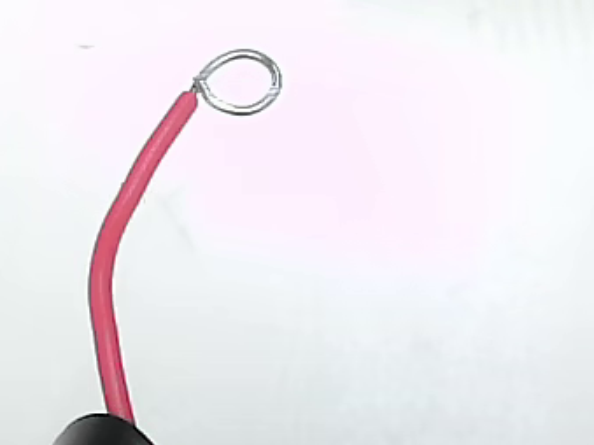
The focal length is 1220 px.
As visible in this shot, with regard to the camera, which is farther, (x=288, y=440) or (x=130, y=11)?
(x=130, y=11)

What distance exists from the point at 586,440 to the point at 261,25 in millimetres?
119

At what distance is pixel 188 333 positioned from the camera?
0.801 ft

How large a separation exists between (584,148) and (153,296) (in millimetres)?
101

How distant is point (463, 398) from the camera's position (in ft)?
0.789

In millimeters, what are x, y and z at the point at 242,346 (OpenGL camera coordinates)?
(-11, -25, -244)

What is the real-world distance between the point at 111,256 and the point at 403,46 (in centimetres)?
8.2

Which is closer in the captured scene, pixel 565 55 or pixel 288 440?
pixel 288 440

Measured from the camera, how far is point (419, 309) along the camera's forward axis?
0.814ft

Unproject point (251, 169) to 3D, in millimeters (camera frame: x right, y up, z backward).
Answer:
(-10, 11, -260)

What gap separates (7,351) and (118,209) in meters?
0.039

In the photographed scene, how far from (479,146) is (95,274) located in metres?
0.088

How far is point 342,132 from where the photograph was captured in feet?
0.867

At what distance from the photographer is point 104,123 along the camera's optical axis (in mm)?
263

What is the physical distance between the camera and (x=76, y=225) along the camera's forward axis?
0.830ft

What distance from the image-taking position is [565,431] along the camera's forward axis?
23.8 centimetres

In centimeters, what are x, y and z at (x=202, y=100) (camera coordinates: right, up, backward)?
(-2.1, 2.7, -26.7)

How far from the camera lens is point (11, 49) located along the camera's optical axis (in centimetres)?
27.0

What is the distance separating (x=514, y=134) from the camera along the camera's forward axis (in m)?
0.266

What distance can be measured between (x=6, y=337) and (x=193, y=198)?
0.162 feet
